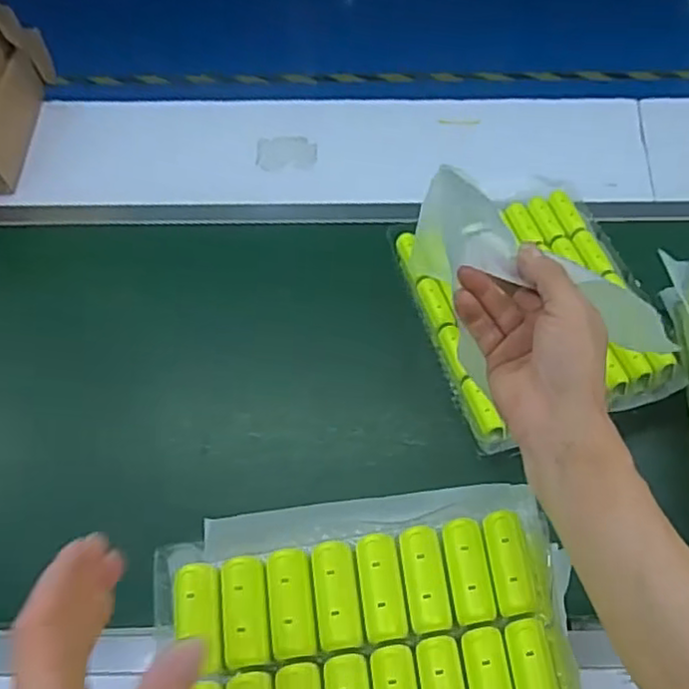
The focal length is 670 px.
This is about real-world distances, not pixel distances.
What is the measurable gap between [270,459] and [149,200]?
0.54 meters

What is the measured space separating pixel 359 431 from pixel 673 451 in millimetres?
399

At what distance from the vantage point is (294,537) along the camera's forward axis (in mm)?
520

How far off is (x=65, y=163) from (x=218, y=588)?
988 millimetres

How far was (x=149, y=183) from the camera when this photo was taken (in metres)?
1.23

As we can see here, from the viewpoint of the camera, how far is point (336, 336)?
46.39 inches

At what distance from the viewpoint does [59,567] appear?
34.5 centimetres

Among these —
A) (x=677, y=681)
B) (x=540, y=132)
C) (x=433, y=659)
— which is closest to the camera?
(x=677, y=681)

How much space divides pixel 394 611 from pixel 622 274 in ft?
1.89

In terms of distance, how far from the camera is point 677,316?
0.82m

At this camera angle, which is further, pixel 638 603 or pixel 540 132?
pixel 540 132

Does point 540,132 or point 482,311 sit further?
point 540,132

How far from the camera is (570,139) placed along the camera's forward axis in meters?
1.12

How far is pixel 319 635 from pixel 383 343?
0.73 meters

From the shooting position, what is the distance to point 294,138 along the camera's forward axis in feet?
3.99

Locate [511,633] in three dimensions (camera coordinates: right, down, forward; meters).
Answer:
(0.116, 0.201, 0.427)

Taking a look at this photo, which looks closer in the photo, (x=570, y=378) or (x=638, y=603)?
(x=638, y=603)

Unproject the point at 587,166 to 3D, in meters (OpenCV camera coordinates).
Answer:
(0.400, -0.281, 1.079)

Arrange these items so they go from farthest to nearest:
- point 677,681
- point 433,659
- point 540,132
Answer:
point 540,132
point 433,659
point 677,681

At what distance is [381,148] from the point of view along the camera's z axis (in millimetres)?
1180

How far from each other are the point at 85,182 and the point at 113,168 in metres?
0.05

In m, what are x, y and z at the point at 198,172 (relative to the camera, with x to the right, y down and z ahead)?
(-0.212, -0.260, 1.216)

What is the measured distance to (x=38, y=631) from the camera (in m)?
0.33
